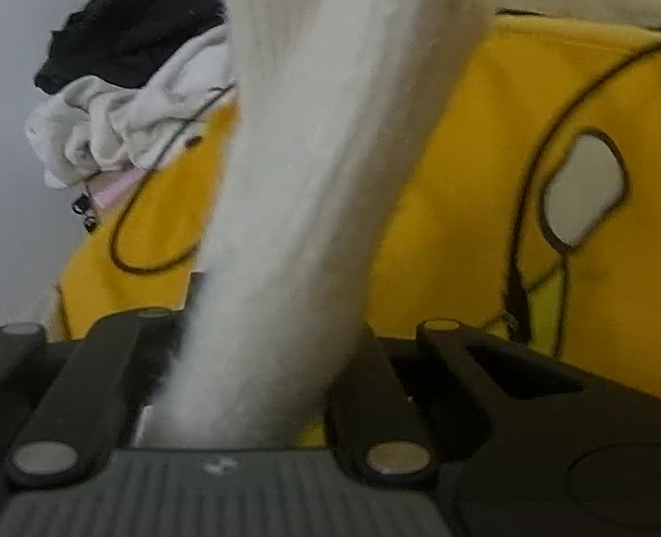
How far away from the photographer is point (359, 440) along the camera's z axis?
0.07 m

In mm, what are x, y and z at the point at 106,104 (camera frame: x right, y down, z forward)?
(-237, -172, 593)

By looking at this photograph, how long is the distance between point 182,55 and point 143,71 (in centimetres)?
9.4

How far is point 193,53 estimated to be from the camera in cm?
56.4

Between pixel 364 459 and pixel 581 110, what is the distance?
192 mm

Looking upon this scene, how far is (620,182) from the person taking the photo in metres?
0.19

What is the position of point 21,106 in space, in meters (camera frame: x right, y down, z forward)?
(-0.485, -0.246, 0.836)

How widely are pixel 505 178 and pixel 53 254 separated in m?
0.89

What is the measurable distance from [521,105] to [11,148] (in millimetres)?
855

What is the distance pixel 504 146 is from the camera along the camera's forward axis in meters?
0.23

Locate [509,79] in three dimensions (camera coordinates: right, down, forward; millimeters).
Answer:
(82, -79, 250)

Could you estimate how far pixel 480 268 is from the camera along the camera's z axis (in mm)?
210

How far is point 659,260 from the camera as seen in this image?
165mm

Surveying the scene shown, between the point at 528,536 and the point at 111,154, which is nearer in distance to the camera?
the point at 528,536

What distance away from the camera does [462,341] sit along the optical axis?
9.4 centimetres

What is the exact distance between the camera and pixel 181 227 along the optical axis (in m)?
0.33

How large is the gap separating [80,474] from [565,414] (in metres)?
0.06

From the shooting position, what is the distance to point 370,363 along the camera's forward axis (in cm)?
8.8
